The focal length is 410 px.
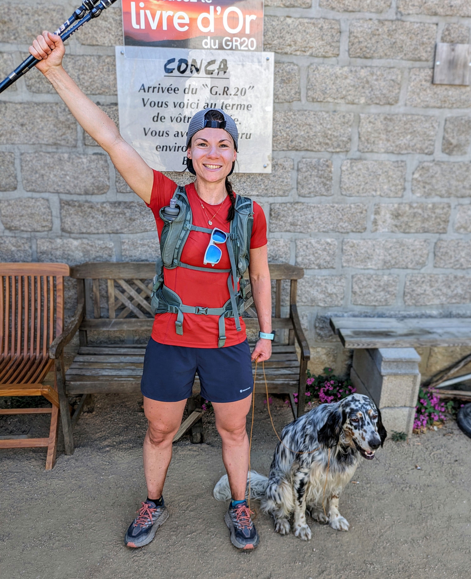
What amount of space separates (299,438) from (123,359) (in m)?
1.60

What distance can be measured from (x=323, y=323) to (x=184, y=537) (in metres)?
2.15

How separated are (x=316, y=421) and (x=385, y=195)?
2.20 metres

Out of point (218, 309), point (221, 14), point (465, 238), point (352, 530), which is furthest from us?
point (465, 238)

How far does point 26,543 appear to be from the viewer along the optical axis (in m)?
2.29

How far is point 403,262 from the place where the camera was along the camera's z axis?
3.73 m

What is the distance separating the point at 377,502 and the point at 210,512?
42.7 inches

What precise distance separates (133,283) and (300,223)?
1582mm

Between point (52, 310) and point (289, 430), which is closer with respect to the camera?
point (289, 430)

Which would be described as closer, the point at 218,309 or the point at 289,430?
the point at 218,309

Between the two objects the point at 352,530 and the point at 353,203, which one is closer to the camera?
the point at 352,530

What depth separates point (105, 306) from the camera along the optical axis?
12.2 ft

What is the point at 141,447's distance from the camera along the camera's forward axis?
10.4 feet

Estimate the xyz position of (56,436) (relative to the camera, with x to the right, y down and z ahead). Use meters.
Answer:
(-1.29, 1.06, 2.96)

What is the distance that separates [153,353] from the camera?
2051 millimetres

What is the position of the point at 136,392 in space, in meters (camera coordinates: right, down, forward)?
(-0.72, 0.74, 2.96)

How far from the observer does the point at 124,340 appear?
375cm

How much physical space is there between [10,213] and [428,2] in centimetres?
382

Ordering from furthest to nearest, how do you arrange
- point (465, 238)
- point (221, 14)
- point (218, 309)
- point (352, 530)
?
1. point (465, 238)
2. point (221, 14)
3. point (352, 530)
4. point (218, 309)

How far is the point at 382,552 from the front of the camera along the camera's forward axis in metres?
2.29

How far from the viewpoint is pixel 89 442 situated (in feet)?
10.5

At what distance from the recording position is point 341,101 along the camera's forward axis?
3408 mm

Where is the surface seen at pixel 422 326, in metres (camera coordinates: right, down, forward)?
(1.64, 0.32, 3.60)
